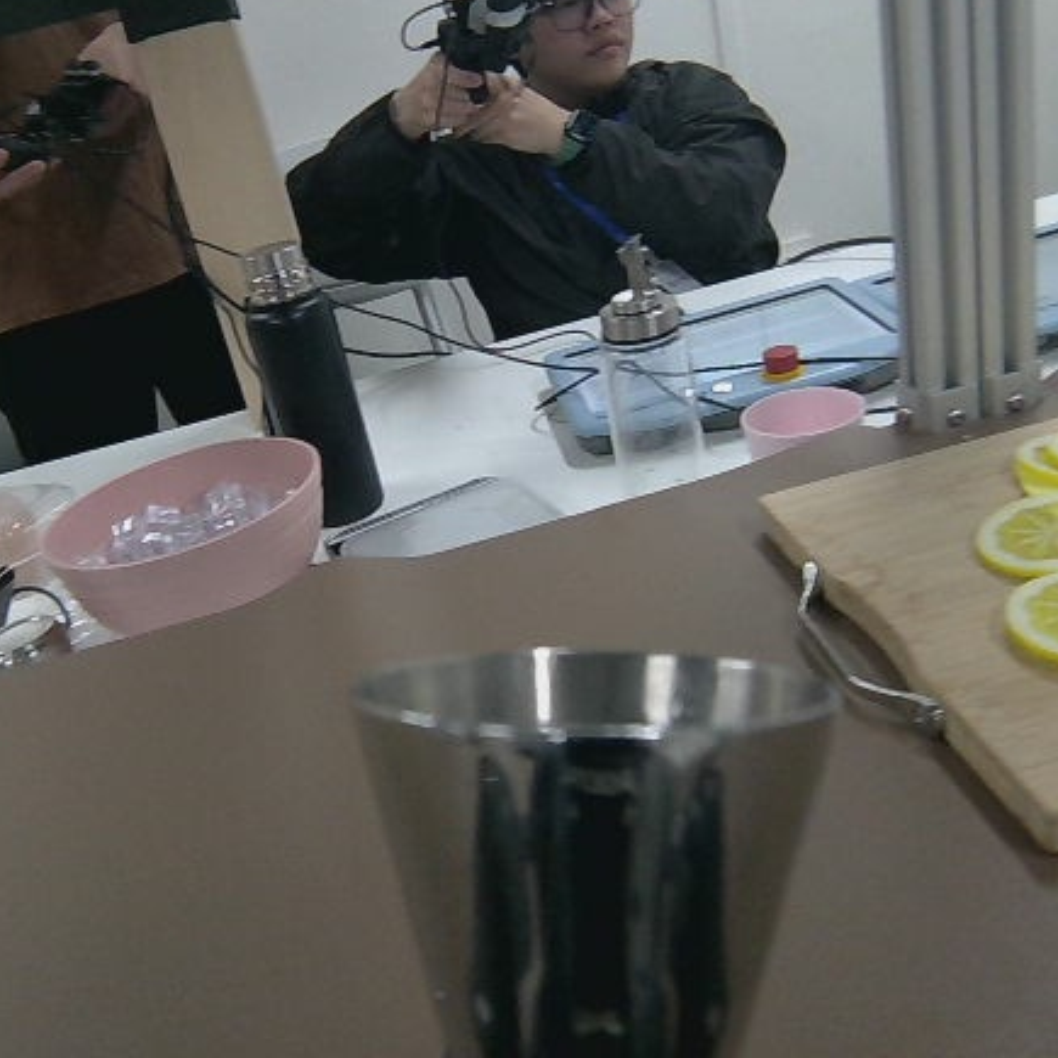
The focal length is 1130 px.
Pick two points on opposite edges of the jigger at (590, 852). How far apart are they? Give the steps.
True size ≈ 6.7 cm
Edge pixels: (392, 852), (791, 852)
Apparent size = 791 − 392 = 399 px
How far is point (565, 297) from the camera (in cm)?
147.4
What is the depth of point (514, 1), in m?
1.115
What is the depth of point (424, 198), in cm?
148.6
